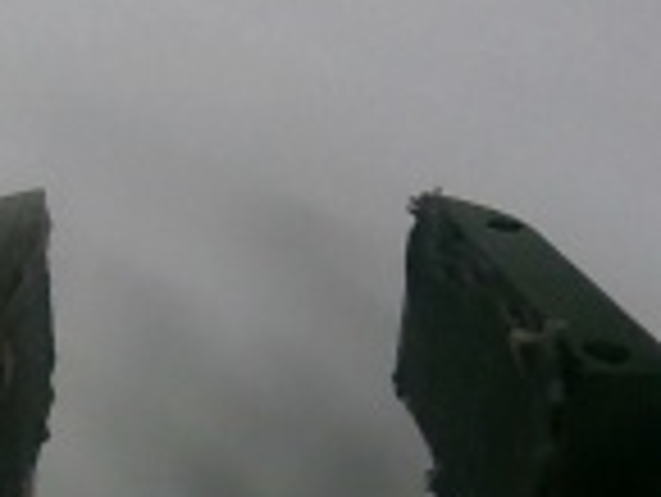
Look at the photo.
Question: the spot at pixel 143,362 further from lens than the spot at pixel 398,2
Options: No | Yes
Answer: No

Question: Which has the larger depth value, the spot at pixel 316,348 or the spot at pixel 535,93?
Options: the spot at pixel 535,93 | the spot at pixel 316,348
Answer: the spot at pixel 535,93

Question: I need to know if the spot at pixel 335,367 is closer than 20 centimetres to the camera.
Options: No | Yes
Answer: Yes

Question: Depth to the spot at pixel 15,143, please.
Options: 16.4 centimetres | 9.8 centimetres
Answer: 16.4 centimetres

